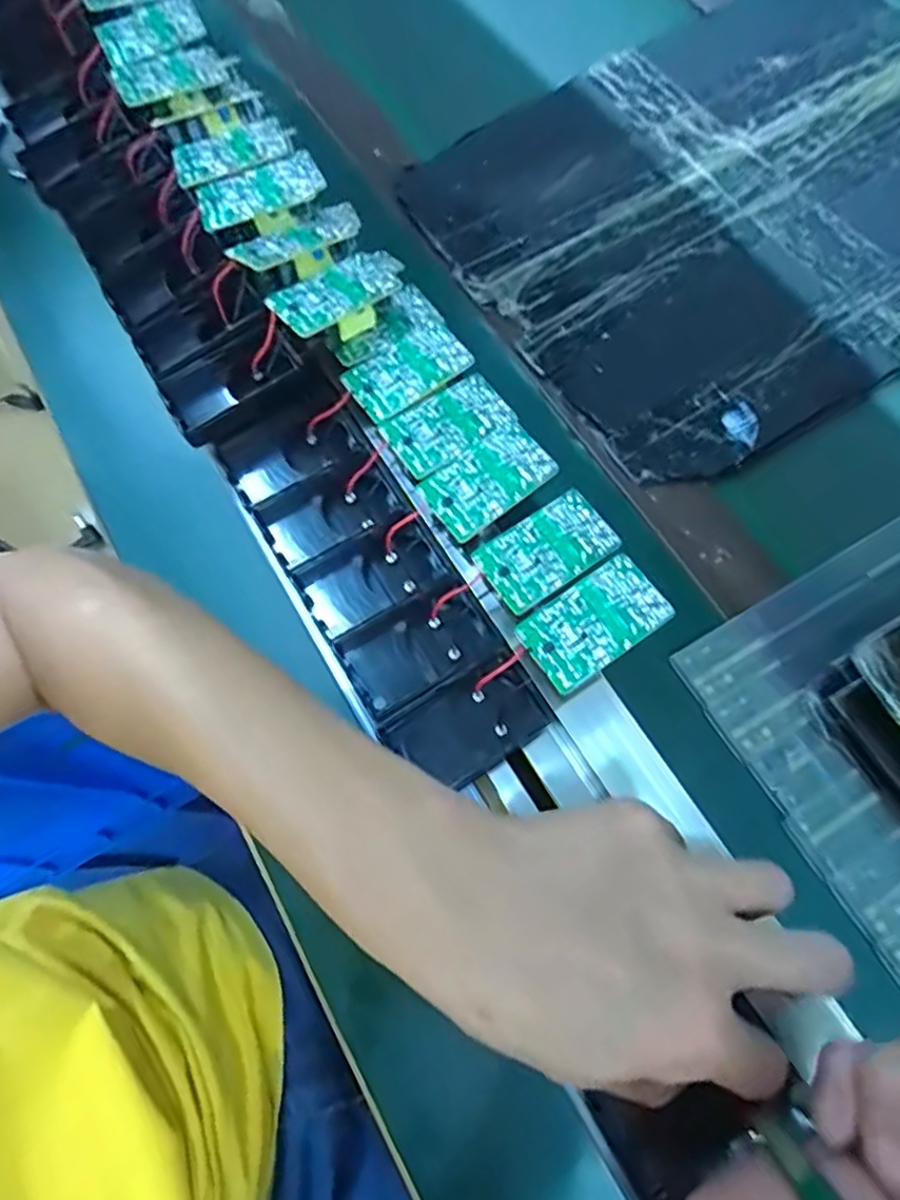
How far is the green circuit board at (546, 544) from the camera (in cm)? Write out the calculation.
Edge pixels: (491, 587), (602, 517)
Real size ~ 6.2 cm
Size in pixels = sqrt((602 - 491)**2 + (587 - 517)**2) = 131 px
Focal length ~ 660 px
Depth = focal length * real size / size in pixels = 660 * 6.2 / 131 = 31.2 cm
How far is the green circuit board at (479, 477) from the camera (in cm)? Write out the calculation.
Edge pixels: (436, 518), (537, 443)
Real size ~ 6.1 cm
Size in pixels = sqrt((537 - 436)**2 + (518 - 443)**2) = 126 px
Depth = focal length * real size / size in pixels = 660 * 6.1 / 126 = 32.0 cm
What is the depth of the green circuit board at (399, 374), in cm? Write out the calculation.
Edge pixels: (356, 403), (457, 338)
Real size ~ 6.3 cm
Size in pixels = sqrt((457 - 356)**2 + (403 - 338)**2) = 120 px
Depth = focal length * real size / size in pixels = 660 * 6.3 / 120 = 34.6 cm
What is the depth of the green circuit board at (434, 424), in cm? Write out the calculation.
Edge pixels: (395, 456), (499, 396)
Real size ~ 6.1 cm
Size in pixels = sqrt((499 - 395)**2 + (456 - 396)**2) = 120 px
Depth = focal length * real size / size in pixels = 660 * 6.1 / 120 = 33.5 cm
